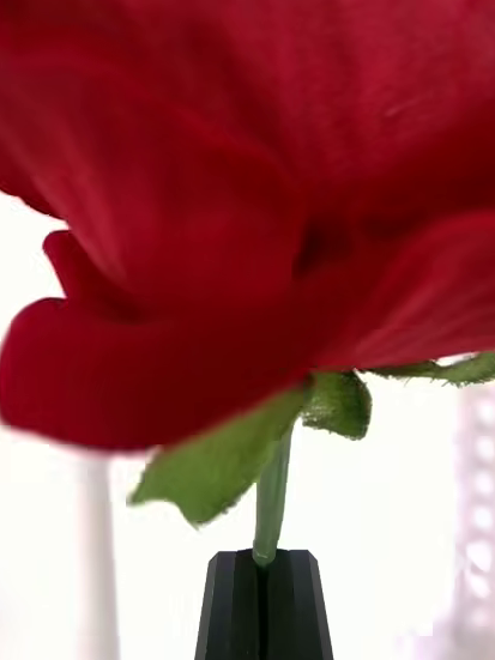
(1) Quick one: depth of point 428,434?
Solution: Roughly 31.7 centimeters.
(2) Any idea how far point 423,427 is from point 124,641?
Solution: Roughly 24.6 centimeters.
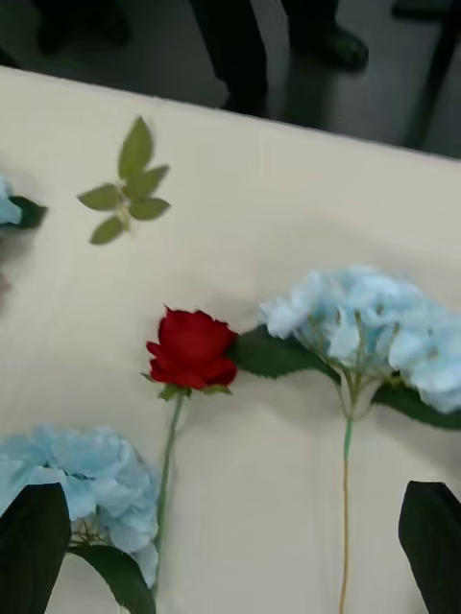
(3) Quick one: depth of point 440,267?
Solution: Roughly 34.1 centimeters.
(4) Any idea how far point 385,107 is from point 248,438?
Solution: Roughly 123.3 centimeters.
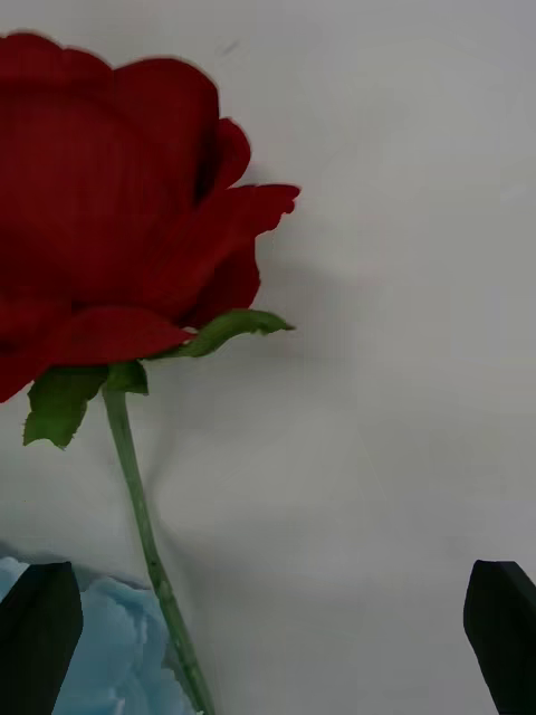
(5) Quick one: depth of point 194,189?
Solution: Roughly 9.6 centimeters.
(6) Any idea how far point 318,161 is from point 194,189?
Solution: Roughly 5.3 centimeters.
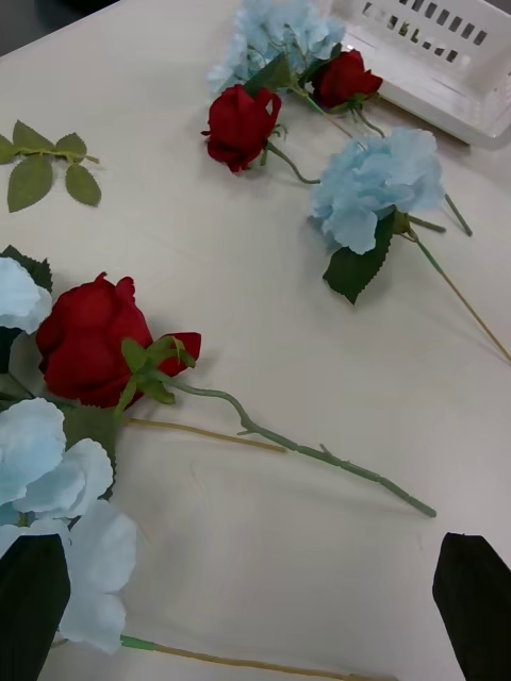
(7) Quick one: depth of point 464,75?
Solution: Roughly 77.2 centimeters.
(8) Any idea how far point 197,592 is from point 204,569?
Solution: Roughly 1.3 centimeters.
